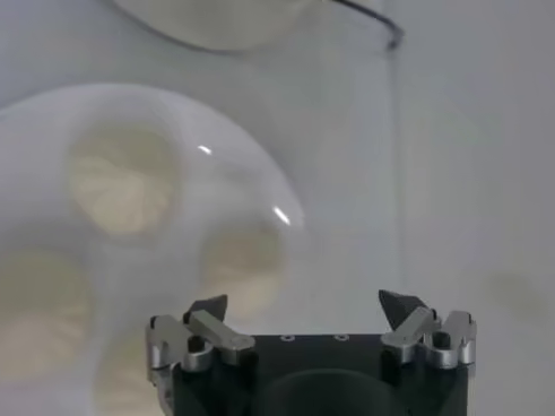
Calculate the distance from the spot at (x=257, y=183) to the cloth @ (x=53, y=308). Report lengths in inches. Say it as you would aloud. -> No cloth visible
